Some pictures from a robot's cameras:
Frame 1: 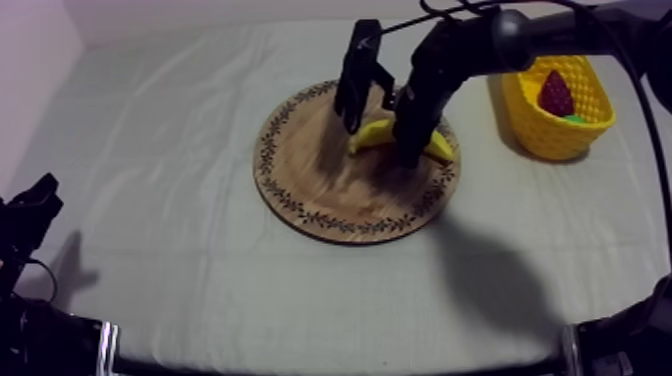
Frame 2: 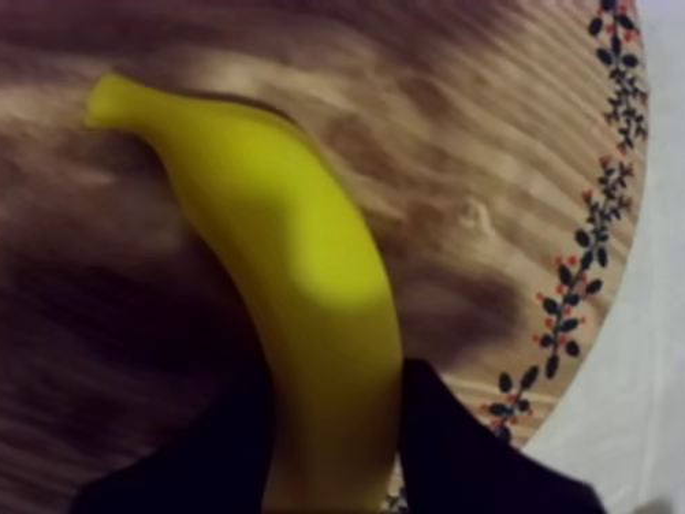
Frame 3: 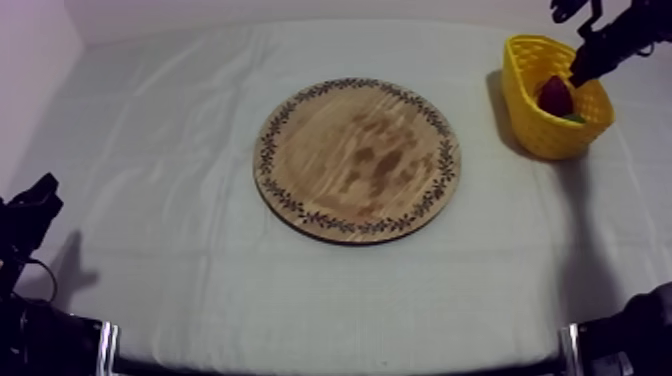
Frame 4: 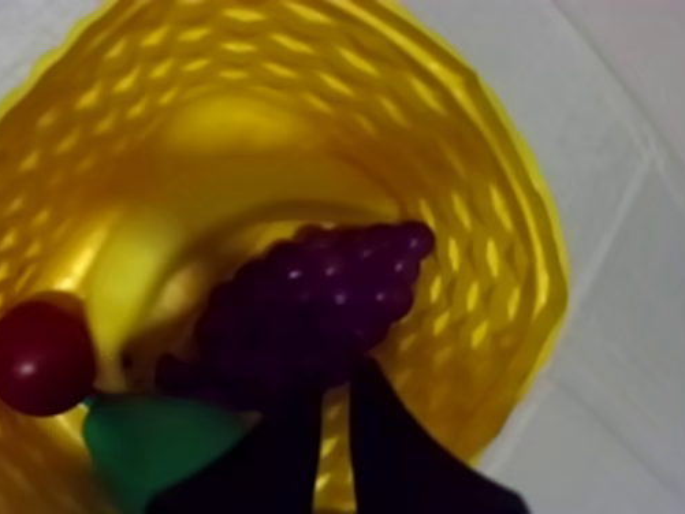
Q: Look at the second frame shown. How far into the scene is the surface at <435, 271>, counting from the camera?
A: 5.9 inches
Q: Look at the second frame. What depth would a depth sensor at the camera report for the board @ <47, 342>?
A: 4.7 inches
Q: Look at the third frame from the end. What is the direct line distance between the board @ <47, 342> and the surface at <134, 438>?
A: 1.4 inches
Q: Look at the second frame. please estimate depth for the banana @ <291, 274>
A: 4.3 inches
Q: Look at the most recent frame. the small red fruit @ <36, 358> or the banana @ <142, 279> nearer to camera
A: the small red fruit
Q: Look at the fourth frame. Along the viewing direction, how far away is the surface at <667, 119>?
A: 12.5 inches
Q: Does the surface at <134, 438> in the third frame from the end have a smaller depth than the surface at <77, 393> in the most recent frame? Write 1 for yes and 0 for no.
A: 1
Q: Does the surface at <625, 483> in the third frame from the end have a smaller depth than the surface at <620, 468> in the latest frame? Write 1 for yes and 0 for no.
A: 1
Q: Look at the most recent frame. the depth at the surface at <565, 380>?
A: 11.7 inches
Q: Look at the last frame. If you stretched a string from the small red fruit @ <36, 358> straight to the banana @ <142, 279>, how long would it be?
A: 2.2 inches
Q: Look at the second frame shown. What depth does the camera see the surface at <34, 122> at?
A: 4.2 inches
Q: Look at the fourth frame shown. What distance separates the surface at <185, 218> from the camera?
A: 8.5 inches
